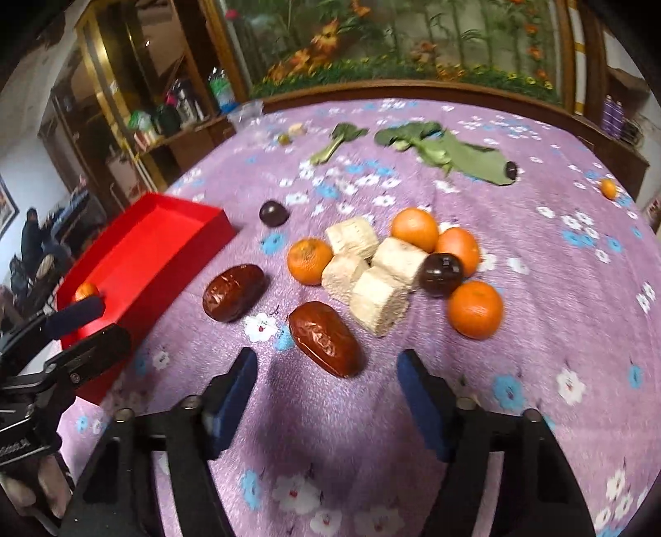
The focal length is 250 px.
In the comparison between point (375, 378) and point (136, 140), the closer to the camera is point (375, 378).
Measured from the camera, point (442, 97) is 84.8 cm away.
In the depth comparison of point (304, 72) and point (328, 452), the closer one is point (328, 452).
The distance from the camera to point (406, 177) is 24.9 cm.
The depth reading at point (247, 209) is 27.7 cm.
